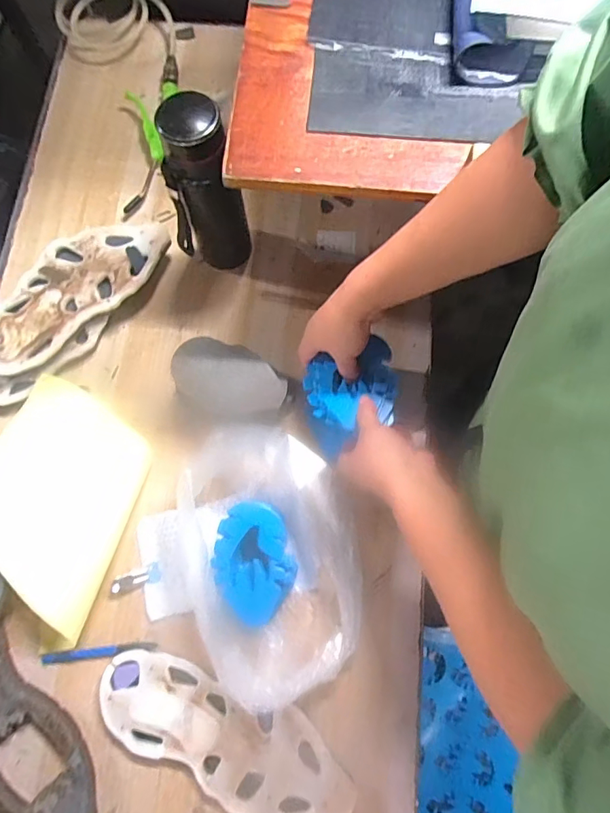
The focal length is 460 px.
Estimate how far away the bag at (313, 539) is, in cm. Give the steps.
Edge pixels: (227, 429), (286, 706)
Physical span ≈ 31.2 cm
Span in pixels = √((286 - 227)² + (706 - 429)²) = 283 px
Depth = focal length × physical span / span in pixels = 460 × 31.2 / 283 = 50.7 cm
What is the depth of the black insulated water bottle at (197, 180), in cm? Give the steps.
Edge pixels: (180, 91), (222, 270)
Physical span ≈ 22.0 cm
Span in pixels = √((222 - 180)² + (270 - 91)²) = 184 px
Depth = focal length × physical span / span in pixels = 460 × 22.0 / 184 = 55.0 cm
